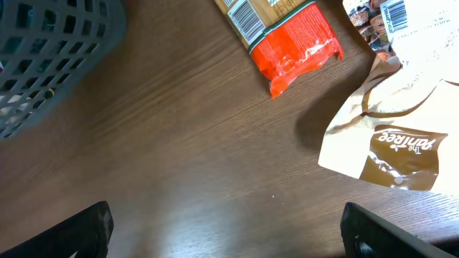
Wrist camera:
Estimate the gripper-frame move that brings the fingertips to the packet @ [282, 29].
5.6 cm to the right, 6.5 cm up and 18.7 cm forward, gripper frame.

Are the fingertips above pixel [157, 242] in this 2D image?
Yes.

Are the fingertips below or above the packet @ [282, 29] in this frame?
The fingertips appear below the packet @ [282, 29] in the frame.

